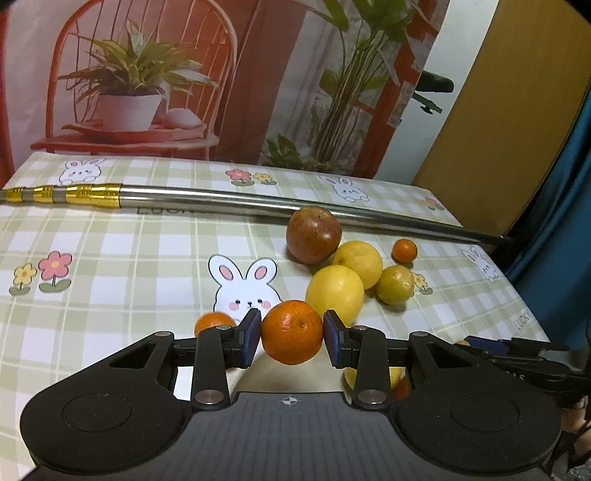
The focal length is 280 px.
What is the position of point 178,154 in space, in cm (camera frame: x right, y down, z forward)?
(-25.7, -21.8, 57.2)

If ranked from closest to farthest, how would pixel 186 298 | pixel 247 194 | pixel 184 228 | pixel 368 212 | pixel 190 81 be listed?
1. pixel 186 298
2. pixel 184 228
3. pixel 247 194
4. pixel 368 212
5. pixel 190 81

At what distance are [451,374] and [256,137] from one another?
2.135 ft

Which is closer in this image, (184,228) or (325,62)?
(184,228)

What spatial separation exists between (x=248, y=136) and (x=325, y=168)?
0.244 metres

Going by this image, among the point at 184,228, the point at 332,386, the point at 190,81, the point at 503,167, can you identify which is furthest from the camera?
the point at 503,167

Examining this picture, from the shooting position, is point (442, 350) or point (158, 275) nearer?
point (442, 350)

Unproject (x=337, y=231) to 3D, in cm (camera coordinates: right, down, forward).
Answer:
(5.2, -2.0, 29.5)

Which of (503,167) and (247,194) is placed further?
(503,167)

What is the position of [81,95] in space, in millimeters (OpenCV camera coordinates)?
(-427, -314, 372)

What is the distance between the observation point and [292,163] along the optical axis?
0.711 metres

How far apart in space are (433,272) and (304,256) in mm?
226

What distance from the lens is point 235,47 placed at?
1.443ft

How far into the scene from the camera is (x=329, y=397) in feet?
0.202

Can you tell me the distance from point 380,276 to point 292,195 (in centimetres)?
19.6

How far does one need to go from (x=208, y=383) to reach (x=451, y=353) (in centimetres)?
7.7

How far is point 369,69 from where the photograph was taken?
1.844 feet

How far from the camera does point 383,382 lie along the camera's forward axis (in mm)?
66

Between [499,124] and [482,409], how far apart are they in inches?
28.42

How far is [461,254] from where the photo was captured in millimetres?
461

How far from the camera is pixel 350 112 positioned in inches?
25.34

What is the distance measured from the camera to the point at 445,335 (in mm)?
296

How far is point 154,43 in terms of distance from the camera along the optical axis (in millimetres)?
370
